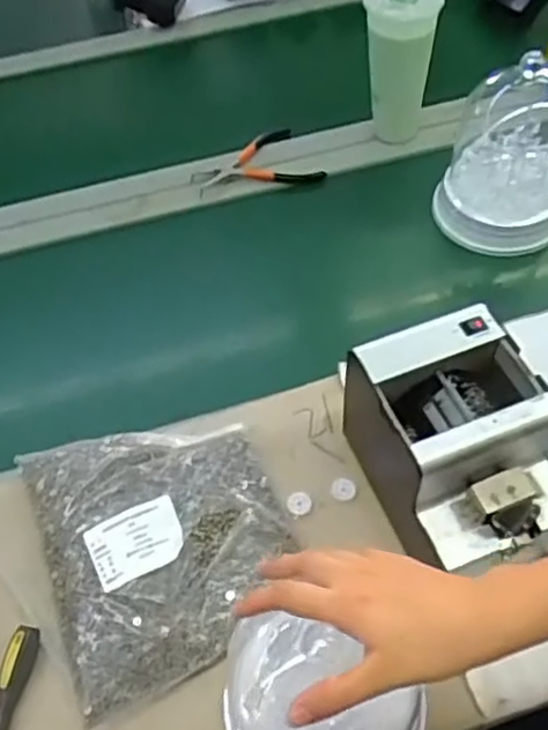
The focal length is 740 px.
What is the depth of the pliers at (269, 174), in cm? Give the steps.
Edge pixels: (202, 183), (327, 176)
True span across the line of sight ≈ 16.5 cm
Span in pixels = √((327 - 202)² + (183 - 176)²) = 125 px
Distance from the camera = focal length · true span / span in pixels = 740 · 16.5 / 125 = 97.7 cm
